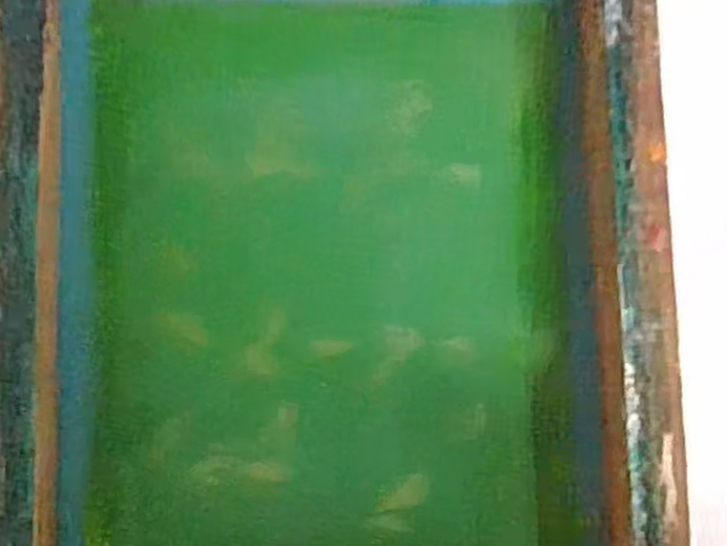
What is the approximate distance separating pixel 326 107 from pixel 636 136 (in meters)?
0.168

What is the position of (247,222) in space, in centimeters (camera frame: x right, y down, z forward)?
(-6.6, -2.7, 45.2)

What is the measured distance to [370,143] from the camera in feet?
1.534

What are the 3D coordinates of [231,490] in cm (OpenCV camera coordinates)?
(-7.0, 11.5, 40.9)

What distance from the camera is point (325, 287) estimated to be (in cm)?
44.7

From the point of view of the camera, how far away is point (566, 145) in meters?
0.457

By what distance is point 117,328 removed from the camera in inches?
16.36

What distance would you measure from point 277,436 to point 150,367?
0.077 m

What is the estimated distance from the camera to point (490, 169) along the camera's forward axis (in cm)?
46.1

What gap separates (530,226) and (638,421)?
119 millimetres

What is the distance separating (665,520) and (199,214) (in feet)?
0.955

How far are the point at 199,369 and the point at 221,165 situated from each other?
11.8 cm

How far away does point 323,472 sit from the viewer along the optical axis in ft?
1.363

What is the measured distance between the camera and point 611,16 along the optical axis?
1.460 ft

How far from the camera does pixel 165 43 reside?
457 millimetres

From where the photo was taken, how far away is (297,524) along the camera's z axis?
40.7 cm

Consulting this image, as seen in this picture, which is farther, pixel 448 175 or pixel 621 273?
pixel 448 175

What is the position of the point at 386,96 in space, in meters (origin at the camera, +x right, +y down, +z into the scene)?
(0.011, -0.099, 0.474)

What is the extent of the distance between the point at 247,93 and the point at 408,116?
9.3 centimetres

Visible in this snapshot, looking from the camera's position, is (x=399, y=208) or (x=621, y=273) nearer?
(x=621, y=273)
